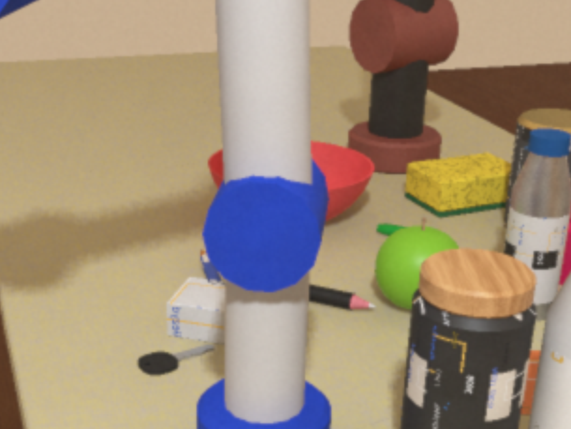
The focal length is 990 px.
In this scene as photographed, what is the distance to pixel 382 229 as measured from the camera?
36.24 inches

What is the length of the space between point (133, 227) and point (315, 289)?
225 mm

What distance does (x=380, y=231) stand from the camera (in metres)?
0.922

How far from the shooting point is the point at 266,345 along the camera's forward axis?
0.541 metres

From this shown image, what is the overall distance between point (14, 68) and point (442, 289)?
1.151 metres

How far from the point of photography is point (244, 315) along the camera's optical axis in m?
0.538

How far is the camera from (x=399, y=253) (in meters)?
0.752

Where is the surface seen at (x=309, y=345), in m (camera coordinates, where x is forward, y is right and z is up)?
(0.720, 0.018, -0.096)

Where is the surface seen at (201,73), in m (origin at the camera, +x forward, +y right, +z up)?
(1.512, -0.128, 0.211)

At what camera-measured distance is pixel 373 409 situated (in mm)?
641

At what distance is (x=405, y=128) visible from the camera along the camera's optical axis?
3.588 ft

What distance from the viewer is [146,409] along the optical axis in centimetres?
63.2
